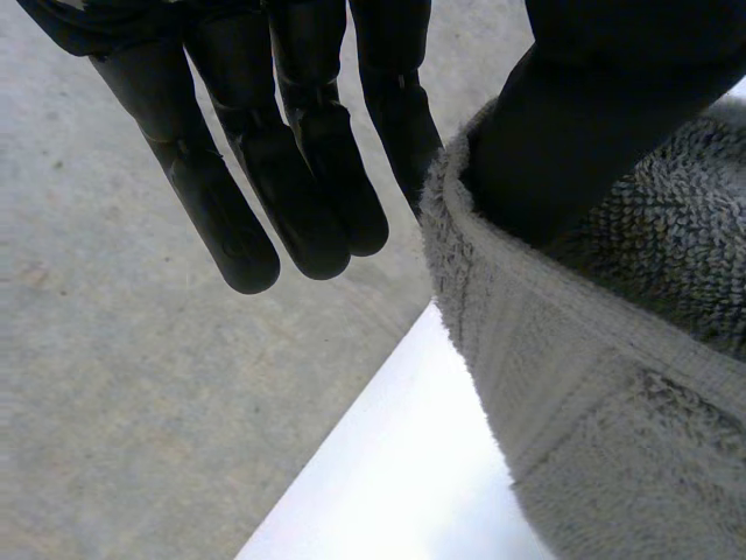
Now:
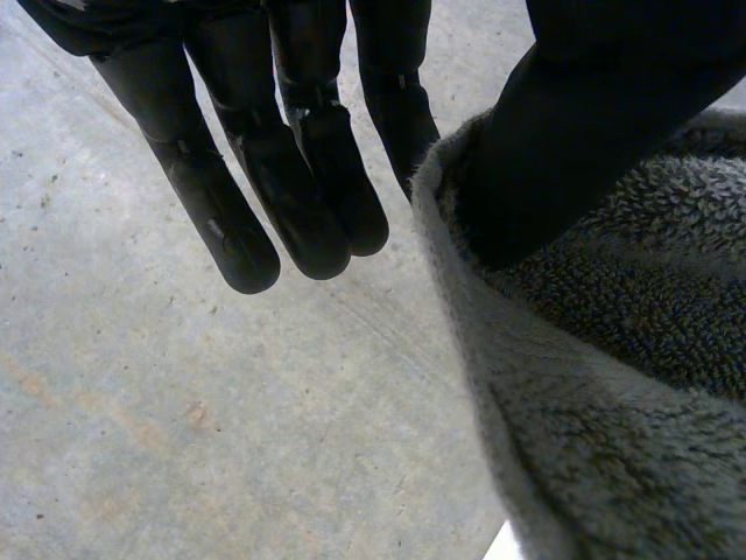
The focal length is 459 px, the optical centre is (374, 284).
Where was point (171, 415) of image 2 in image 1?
[4, 275]
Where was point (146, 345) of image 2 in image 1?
out of view
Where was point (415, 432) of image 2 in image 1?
[280, 307]
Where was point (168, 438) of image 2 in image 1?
[0, 298]
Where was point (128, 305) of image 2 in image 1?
out of view
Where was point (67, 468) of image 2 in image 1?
out of view
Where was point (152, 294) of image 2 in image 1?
out of view
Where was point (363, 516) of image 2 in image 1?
[220, 384]
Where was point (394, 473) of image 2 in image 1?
[256, 345]
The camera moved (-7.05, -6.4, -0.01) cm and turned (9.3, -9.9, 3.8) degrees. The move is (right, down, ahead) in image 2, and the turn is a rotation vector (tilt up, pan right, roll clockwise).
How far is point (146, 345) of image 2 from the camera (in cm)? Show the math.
Match in image 1: out of view, so can't triangulate
Depth ≈ 60.7 cm
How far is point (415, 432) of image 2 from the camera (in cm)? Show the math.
Match in image 1: (280, 307)
Lens distortion: small
Without the rotation = (280, 307) rotated by (-9.3, 9.9, -3.8) degrees = (364, 386)
Disparity in x = 364 - 415 = -51 px
Pixels from centre = 364 - 374 = -10 px
Depth = (focal length · move right - pixels from centre · move ahead) / disparity = (459 · (-7.05) - (-10) · (-0.01)) / (-51) = (-3235.95 - 0.1) / (-51) = -3236.05 / (-51) = 63.5 cm
